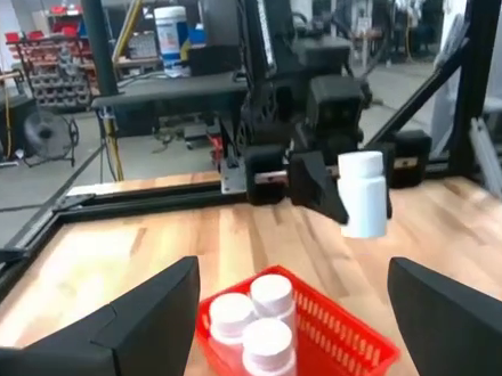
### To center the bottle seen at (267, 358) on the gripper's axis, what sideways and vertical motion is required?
Shift 0.7 cm left and 13.2 cm down.

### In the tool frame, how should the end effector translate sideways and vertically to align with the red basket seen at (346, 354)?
Go 6.1 cm right and 16.9 cm down.

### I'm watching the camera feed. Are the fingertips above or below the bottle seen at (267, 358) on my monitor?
The fingertips appear above the bottle seen at (267, 358) in the image.

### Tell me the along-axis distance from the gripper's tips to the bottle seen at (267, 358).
About 11.1 cm.

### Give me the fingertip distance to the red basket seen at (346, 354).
23.8 cm, roughly.

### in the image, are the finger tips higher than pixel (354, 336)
Yes.

